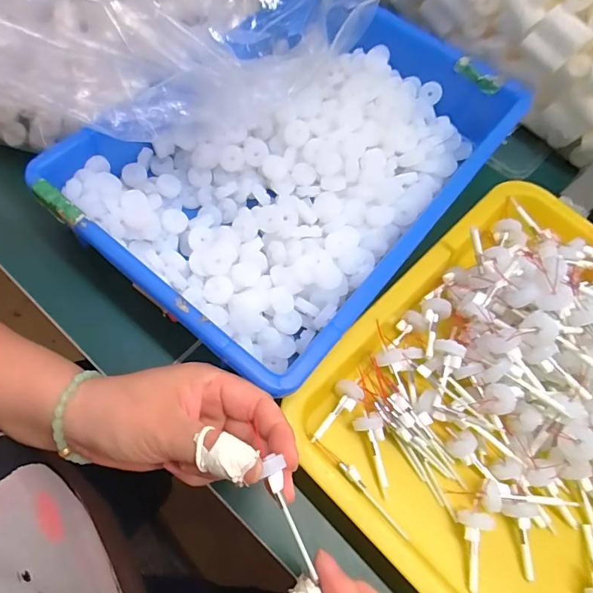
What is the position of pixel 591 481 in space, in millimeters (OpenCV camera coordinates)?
(203, 132, 331)

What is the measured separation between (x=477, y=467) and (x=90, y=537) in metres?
0.28

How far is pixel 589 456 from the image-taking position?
296 millimetres

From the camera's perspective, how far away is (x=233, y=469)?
8.06 inches

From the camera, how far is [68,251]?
32.3 cm

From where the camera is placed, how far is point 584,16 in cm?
40.8

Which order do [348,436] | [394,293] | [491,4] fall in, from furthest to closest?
[491,4], [394,293], [348,436]

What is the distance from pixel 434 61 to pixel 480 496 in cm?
38.6

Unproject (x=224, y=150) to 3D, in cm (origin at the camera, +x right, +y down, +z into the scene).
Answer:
(-6.5, -12.3, 36.3)

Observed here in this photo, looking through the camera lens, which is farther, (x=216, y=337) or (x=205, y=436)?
(x=216, y=337)

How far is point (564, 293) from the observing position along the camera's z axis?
12.42 inches

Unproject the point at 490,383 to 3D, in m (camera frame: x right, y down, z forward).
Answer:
(0.129, 0.062, 0.315)

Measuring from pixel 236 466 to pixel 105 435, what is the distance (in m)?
0.08

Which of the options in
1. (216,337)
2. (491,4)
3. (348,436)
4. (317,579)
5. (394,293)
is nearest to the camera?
(317,579)

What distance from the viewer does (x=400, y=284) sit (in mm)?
344

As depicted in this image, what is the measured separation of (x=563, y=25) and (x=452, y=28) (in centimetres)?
9.5

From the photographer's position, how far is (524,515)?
30.0 cm

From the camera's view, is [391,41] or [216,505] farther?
[216,505]

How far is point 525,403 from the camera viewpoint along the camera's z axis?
32.2cm

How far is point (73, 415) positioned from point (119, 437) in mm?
33

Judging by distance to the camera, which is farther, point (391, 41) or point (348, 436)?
point (391, 41)

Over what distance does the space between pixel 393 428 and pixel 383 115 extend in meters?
0.26

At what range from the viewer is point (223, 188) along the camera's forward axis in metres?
0.36
